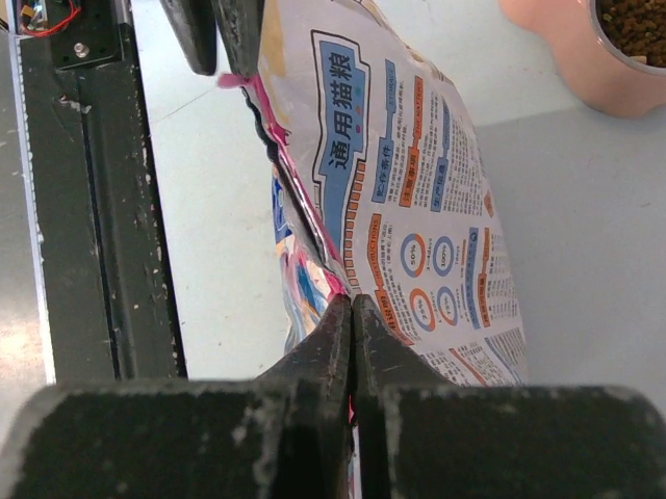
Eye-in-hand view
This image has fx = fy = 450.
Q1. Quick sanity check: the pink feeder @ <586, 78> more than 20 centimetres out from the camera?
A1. Yep.

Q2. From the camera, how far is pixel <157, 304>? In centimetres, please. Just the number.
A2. 44.2

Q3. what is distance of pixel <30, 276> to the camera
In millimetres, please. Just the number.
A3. 455

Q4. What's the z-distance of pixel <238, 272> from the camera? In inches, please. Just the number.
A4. 17.4

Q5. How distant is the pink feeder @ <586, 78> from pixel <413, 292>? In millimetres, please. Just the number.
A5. 326

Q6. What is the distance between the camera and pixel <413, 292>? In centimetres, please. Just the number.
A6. 23.9

